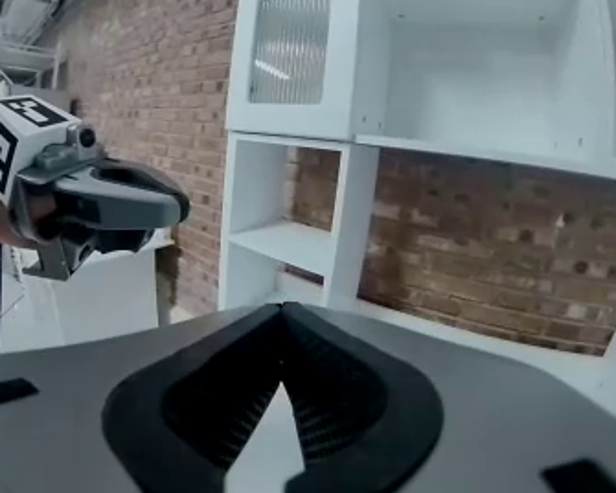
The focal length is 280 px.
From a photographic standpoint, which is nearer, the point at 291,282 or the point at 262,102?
the point at 262,102

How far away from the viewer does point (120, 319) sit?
1.094 m

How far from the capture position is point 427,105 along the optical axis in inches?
23.07

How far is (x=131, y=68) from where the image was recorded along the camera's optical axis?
1.173m

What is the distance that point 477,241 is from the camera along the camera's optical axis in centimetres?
69.5

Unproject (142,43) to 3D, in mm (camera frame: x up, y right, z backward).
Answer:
(1077, -922, -1085)

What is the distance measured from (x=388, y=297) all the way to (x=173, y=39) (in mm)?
1433

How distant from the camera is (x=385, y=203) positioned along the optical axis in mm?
776

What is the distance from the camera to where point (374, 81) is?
49.3cm

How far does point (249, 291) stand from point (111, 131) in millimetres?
1479

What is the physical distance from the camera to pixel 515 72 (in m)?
0.471

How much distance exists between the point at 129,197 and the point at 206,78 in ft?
3.451

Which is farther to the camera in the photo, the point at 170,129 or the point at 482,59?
the point at 170,129

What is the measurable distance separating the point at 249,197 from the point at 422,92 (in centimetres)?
50.6

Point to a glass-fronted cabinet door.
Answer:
(296,11)

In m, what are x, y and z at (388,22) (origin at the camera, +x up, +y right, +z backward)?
(0.511, 0.208, -0.504)

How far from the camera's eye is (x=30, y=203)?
6.19 inches

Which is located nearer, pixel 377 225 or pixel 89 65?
pixel 377 225
